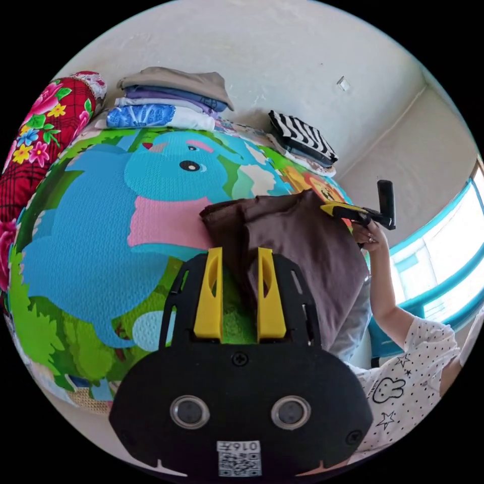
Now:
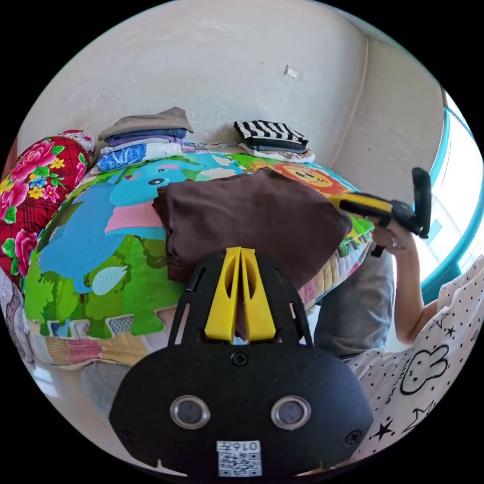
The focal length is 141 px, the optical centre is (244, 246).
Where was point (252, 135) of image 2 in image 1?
[291, 136]
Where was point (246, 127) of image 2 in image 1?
[283, 122]
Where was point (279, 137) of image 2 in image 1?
[315, 147]
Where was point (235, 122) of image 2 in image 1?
[272, 111]
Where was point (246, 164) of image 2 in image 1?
[280, 167]
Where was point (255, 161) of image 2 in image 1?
[286, 163]
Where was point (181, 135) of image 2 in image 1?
[218, 108]
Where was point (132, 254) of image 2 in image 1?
hidden
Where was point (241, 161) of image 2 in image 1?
[274, 160]
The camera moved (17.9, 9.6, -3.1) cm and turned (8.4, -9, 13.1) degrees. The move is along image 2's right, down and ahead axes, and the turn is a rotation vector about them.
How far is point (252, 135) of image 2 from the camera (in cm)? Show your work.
In image 1: (291, 136)
Lens distortion: too large to triangulate
Depth by eye: about 70.7 cm
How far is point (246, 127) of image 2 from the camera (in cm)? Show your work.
In image 1: (283, 122)
Lens distortion: too large to triangulate
Depth by eye: about 83.5 cm
